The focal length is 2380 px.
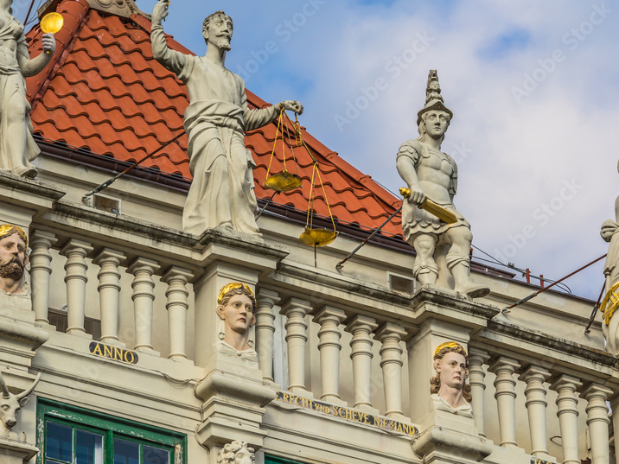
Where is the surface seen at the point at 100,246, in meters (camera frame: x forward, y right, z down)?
(27.34, -2.39, 0.17)

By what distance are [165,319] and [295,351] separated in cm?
340

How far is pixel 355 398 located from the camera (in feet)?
92.9

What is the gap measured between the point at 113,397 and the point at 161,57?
446cm

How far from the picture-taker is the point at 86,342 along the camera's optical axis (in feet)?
87.4

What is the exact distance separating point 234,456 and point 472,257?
30.5 feet

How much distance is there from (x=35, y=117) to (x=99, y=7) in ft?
12.6

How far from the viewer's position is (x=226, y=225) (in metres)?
28.1

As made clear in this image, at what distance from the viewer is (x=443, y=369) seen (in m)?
28.7

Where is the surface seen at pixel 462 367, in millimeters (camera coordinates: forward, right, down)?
(28827, 1845, 1641)

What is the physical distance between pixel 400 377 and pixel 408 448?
945 millimetres

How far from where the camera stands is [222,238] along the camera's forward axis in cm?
2773

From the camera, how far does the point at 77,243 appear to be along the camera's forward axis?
2717 cm

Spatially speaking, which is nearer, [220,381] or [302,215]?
[220,381]

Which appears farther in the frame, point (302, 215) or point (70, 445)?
point (302, 215)

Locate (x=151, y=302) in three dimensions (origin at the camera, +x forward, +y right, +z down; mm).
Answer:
(27486, -1818, 817)

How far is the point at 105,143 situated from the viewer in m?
33.6

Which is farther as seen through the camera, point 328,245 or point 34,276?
point 328,245

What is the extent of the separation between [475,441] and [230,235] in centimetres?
383

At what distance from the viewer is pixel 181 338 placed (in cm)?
2745

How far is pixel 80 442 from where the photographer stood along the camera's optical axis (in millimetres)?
26014
